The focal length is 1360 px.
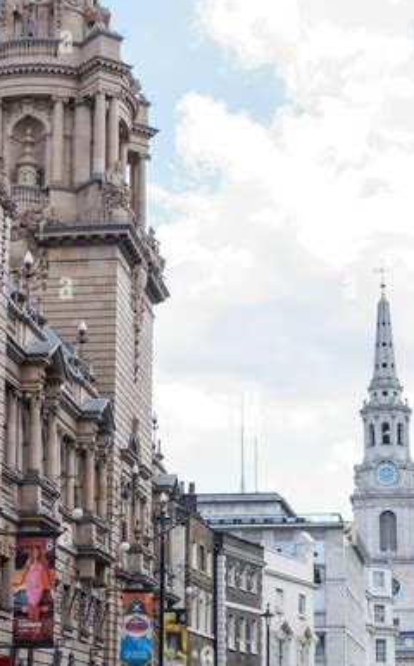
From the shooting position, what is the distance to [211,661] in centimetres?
6907

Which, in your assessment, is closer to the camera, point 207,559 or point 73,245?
point 73,245

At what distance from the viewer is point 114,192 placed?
175ft

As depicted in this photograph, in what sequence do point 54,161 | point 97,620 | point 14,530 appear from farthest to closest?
point 54,161 → point 97,620 → point 14,530

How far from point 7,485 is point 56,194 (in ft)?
68.9

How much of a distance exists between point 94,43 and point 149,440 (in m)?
16.1

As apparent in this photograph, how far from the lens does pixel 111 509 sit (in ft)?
155

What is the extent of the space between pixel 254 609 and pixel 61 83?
114 feet

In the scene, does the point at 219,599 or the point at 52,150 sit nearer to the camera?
the point at 52,150

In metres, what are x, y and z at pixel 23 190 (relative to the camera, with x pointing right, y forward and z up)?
(-7.21, 54.20, 5.55)

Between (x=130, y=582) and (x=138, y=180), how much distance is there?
1802 cm

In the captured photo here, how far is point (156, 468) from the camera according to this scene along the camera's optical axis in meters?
60.3

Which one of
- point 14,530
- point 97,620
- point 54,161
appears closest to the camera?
point 14,530

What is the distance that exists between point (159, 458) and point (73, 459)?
59.0ft

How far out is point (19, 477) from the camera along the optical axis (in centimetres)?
3665

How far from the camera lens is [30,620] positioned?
32512 millimetres

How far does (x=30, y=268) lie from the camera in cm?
4334

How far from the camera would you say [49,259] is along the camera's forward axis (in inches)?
2039

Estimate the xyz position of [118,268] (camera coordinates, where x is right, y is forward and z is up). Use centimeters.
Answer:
(-336, 5197, 243)

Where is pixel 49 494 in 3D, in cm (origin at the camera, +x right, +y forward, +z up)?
(-454, 3893, -463)

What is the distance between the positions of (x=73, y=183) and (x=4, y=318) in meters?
21.0

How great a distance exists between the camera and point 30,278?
45.7 meters

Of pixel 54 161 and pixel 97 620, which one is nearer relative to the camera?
pixel 97 620
